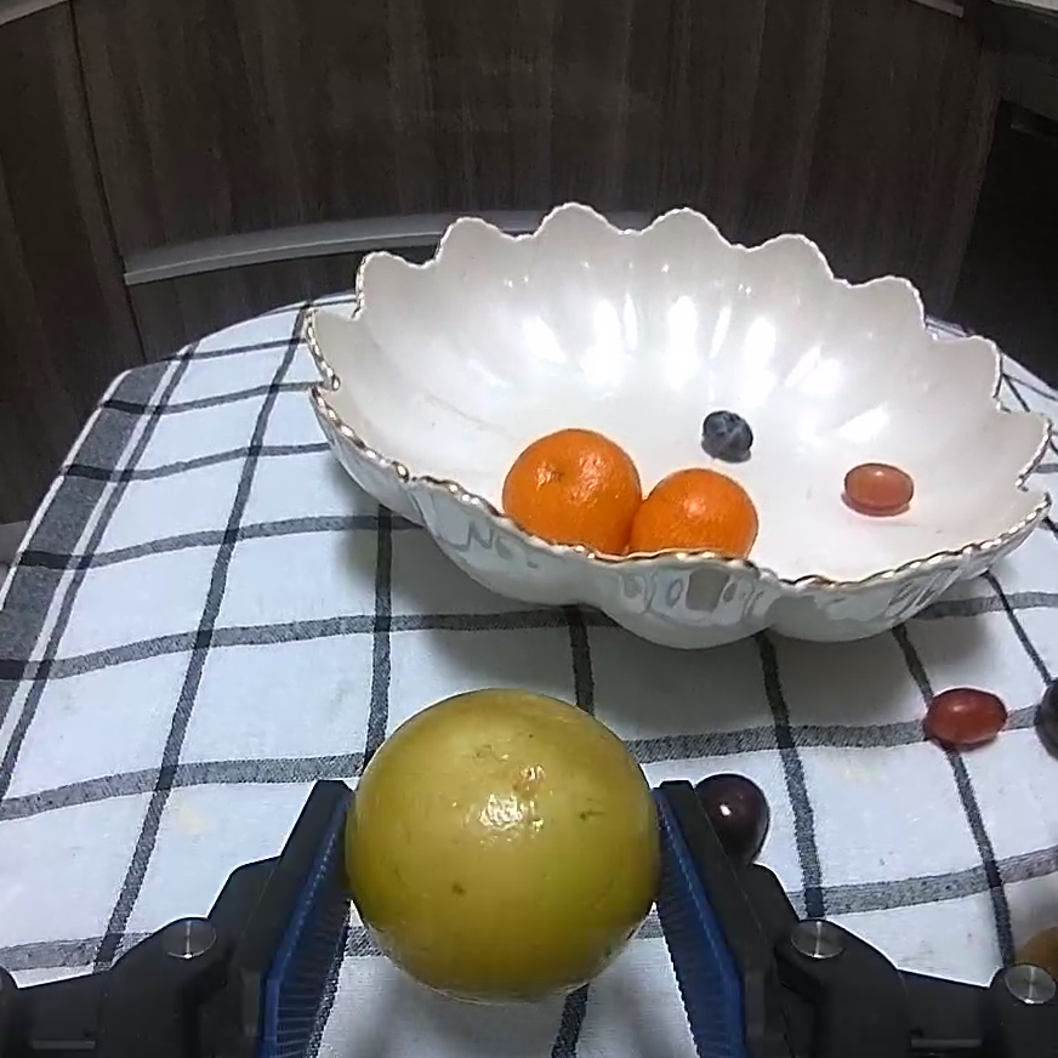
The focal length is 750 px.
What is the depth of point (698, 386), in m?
0.34
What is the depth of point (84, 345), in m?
0.74
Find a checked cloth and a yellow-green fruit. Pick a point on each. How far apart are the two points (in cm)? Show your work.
Checked cloth: pixel (209, 633), depth: about 23.6 cm
Yellow-green fruit: pixel (499, 825), depth: about 8.9 cm
Offset across the image: about 9.8 cm
Depth offset = 23.6 - 8.9 = 14.7 cm
Total distance = sqrt(offset across the image^2 + depth offset^2) = sqrt(9.8^2 + 14.7^2) = 17.7 cm
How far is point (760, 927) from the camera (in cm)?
7.5
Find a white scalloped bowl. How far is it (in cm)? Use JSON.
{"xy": [465, 354], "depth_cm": 32.7}
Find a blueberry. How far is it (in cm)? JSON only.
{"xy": [728, 437], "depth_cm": 28.8}
